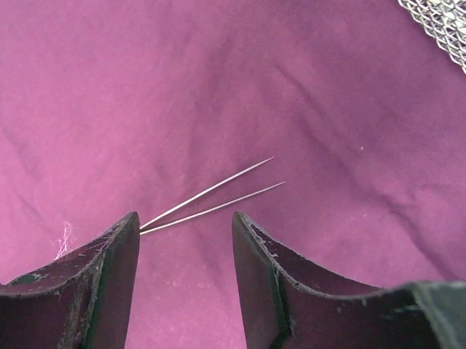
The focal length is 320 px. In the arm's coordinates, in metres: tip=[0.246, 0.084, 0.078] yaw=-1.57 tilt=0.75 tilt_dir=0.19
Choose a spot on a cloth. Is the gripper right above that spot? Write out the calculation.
Cloth: at (76, 109)
Going straight down, the gripper lands at: (204, 194)
Error right in the image ≈ -0.092 m
Error up in the image ≈ 0.057 m
Image right, in the arm's axes = (cos(yaw), sin(yaw)) = (cos(-1.57), sin(-1.57)) = (0.001, -1.000)
Image up, in the arm's axes = (-sin(yaw), cos(yaw)) = (1.000, 0.001)
Move = error right · image right + error up · image up = -0.092 · (0.001, -1.000) + 0.057 · (1.000, 0.001) = (0.057, 0.092) m
Goal = tip + move = (0.246, 0.084) + (0.057, 0.092) = (0.303, 0.176) m
Length of the move = √(0.057² + 0.092²) = 0.108 m
Lined up (within 0.02 m)? 0.108 ≥ 0.02, so no
